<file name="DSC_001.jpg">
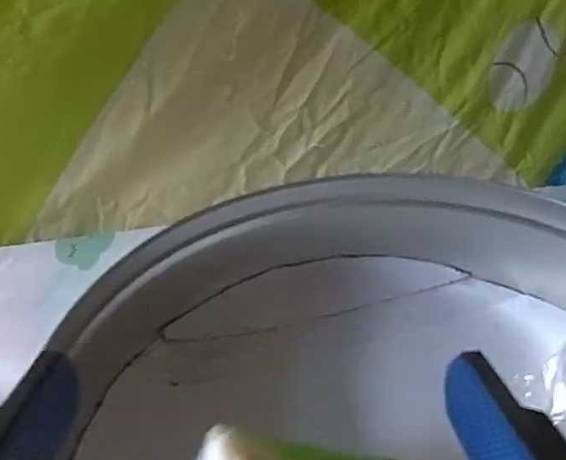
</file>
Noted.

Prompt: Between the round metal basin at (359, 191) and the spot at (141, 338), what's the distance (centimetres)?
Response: 12.8 centimeters

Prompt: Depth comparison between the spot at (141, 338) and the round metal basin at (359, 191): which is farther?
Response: the round metal basin at (359, 191)

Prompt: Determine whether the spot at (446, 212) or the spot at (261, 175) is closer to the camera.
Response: the spot at (446, 212)

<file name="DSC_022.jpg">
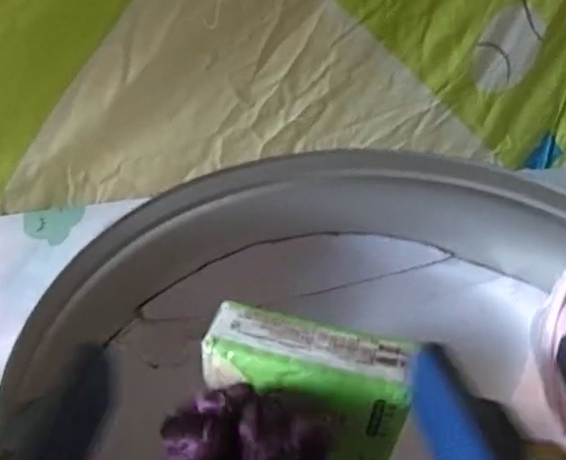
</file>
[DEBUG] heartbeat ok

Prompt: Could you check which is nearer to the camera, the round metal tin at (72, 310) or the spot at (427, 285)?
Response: the round metal tin at (72, 310)

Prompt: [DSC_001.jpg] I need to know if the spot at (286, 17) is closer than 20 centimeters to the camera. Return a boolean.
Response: false

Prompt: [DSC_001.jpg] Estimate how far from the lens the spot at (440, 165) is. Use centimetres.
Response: 36.4 centimeters

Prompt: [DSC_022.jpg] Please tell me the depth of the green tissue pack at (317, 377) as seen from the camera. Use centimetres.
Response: 15.2 centimeters

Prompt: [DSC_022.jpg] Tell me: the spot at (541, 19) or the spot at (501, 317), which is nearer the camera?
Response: the spot at (501, 317)

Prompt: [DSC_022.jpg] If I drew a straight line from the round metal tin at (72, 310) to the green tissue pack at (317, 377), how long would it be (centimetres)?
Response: 9.1 centimeters

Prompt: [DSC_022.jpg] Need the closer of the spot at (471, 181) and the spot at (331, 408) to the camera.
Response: the spot at (331, 408)

